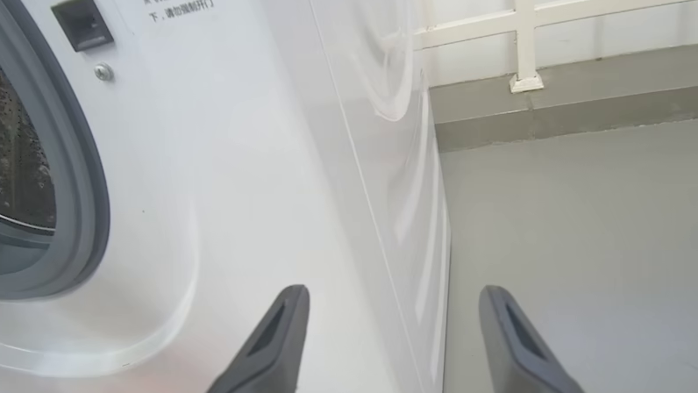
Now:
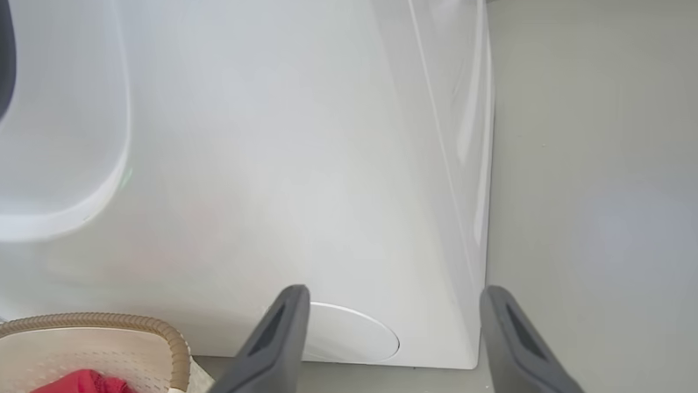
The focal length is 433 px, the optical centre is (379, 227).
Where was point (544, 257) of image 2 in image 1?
[490, 384]
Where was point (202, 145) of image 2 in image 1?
[235, 328]
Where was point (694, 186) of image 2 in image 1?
[607, 325]
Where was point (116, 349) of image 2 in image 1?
out of view
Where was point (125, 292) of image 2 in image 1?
out of view
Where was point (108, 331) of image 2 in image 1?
out of view
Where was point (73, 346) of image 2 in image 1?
out of view
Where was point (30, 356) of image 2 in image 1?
out of view
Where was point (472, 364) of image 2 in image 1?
out of view
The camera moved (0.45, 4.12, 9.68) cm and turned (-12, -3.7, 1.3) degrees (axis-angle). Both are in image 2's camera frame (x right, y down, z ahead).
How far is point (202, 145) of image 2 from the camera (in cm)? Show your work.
Same point in image 1: (235, 328)
Lens distortion: small
Corrected for the turn = (235, 328) rotated by (12, 3.7, -1.3) degrees = (270, 237)
Parallax in y = 237 - 145 = 92 px
Pixels from centre = 237 - 227 = 10 px
Depth = (focal length × move down - pixels from centre × move ahead) / parallax = (433 × 4.12 - 10 × 9.68) / 92 = (1783.96 - 96.8) / 92 = 1687.16 / 92 = 18.3 cm
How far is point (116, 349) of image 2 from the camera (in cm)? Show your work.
Same point in image 1: out of view, so can't triangulate
Depth ≈ 34.7 cm
